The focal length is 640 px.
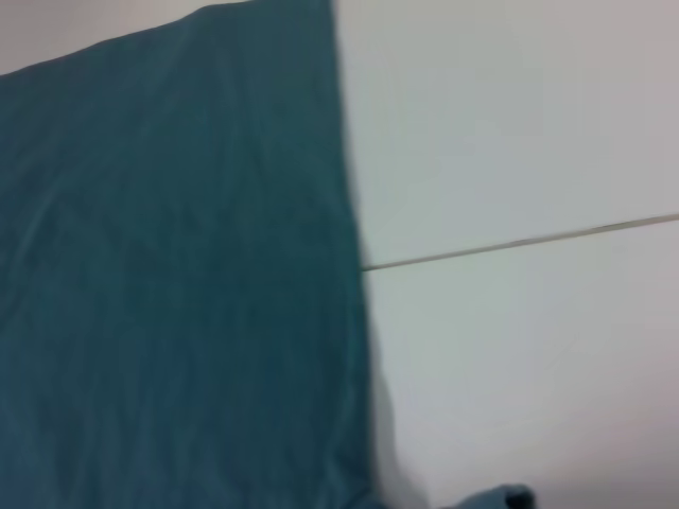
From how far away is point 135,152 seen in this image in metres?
0.480

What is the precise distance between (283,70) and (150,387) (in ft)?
0.846

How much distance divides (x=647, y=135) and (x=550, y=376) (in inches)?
6.16

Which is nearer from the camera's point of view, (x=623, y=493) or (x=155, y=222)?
(x=623, y=493)

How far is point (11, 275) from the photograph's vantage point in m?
0.441

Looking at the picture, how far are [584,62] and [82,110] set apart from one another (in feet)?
1.263

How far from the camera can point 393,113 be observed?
429mm

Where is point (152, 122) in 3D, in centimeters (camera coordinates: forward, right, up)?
(49.5, -14.9, 10.3)

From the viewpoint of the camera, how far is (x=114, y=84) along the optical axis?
1.770ft

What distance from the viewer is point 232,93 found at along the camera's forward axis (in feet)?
1.599

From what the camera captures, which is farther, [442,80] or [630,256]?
[442,80]

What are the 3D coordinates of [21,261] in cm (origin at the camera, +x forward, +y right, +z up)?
(44.6, -22.3, -0.3)

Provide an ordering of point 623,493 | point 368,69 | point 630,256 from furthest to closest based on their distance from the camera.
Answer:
point 368,69
point 630,256
point 623,493

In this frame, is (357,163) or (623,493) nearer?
(623,493)

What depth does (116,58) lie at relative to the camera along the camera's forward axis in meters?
0.562

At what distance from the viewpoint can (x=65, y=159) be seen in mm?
498

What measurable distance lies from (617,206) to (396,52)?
7.99 inches

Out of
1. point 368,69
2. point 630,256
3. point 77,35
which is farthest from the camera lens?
point 77,35

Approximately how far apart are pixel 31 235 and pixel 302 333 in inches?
9.20

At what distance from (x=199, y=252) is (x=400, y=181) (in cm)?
13.3

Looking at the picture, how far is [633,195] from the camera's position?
343mm

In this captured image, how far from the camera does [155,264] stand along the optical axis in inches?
16.09

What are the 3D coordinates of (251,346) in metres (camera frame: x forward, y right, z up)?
(0.353, -0.052, -0.049)
